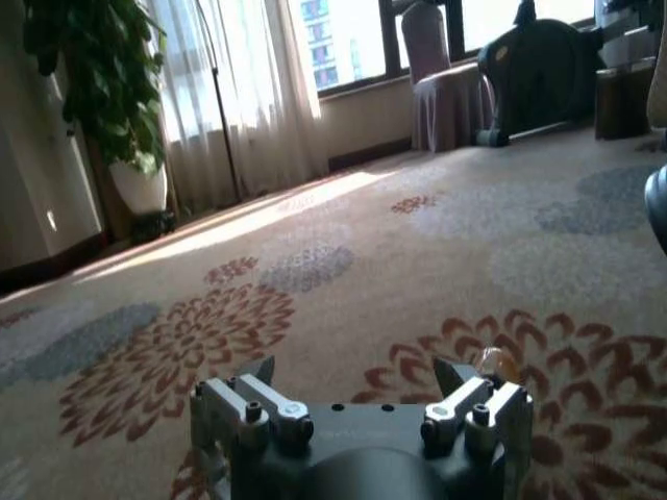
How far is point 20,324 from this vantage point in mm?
1338

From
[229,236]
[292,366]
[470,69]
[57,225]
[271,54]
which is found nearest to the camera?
[292,366]

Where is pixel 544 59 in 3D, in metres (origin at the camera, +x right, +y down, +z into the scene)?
(1.350, -0.947, 2.187)

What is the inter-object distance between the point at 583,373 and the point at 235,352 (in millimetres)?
664

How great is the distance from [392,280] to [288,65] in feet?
7.43

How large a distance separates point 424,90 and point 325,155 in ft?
2.92

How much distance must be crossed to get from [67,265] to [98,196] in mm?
580

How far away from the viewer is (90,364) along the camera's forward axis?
0.91 metres

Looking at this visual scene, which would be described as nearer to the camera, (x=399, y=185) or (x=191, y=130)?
(x=399, y=185)

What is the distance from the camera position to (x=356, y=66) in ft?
9.91

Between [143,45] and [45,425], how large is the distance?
2.01 metres

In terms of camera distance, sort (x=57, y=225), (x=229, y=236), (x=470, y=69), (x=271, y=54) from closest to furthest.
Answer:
1. (x=229, y=236)
2. (x=57, y=225)
3. (x=470, y=69)
4. (x=271, y=54)

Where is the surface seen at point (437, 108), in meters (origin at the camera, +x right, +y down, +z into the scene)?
(0.737, -0.801, 2.484)

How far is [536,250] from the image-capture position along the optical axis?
33.55 inches

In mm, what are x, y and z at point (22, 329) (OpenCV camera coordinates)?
(-1194, 216, 1284)

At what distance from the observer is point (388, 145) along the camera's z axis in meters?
3.01

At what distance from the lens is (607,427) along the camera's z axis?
418mm

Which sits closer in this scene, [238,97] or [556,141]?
[556,141]

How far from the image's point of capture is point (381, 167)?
259.2 cm

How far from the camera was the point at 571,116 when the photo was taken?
224.0 centimetres

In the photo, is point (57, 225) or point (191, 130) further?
point (191, 130)

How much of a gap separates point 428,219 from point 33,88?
7.863 feet

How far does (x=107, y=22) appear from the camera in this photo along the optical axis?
1943mm
